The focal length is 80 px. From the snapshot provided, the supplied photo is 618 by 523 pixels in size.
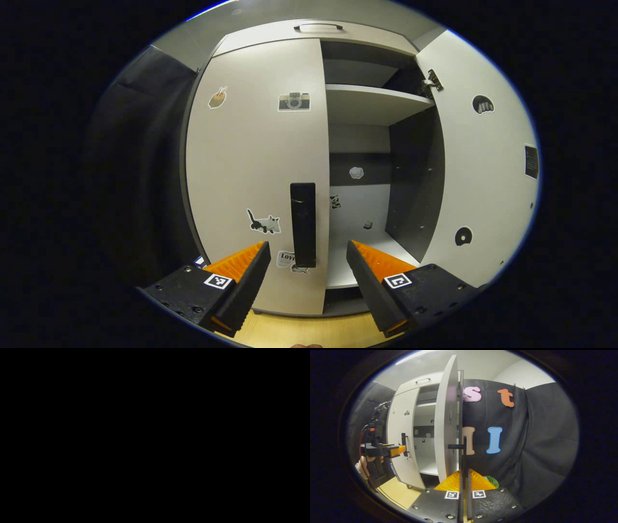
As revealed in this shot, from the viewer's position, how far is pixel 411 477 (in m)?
0.346

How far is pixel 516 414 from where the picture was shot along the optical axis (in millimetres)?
545

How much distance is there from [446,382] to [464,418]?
0.463 meters

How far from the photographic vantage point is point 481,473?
0.656 meters

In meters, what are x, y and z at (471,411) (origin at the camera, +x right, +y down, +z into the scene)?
(0.050, -0.234, 0.545)

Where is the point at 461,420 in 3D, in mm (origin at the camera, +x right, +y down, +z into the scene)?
(-11, -80, 294)

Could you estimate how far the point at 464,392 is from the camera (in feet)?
1.657

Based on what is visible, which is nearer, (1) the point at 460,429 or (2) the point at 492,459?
(1) the point at 460,429

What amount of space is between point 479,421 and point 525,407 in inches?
20.80

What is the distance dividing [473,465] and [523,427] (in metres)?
0.609

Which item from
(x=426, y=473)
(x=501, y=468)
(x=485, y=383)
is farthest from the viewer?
(x=501, y=468)

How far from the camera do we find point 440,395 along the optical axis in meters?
0.097

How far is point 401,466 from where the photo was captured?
0.329 metres

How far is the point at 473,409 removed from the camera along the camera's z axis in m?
0.543

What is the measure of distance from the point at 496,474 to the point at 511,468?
0.190 m

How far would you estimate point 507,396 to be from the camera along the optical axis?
51.2 centimetres

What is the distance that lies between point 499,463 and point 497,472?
0.126 metres

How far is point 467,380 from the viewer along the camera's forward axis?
486 millimetres

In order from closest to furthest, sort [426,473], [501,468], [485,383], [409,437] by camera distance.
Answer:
[409,437]
[426,473]
[485,383]
[501,468]

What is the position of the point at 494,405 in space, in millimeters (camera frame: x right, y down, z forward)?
(238, -307, 537)

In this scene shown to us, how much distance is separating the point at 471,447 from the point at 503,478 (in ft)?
1.875
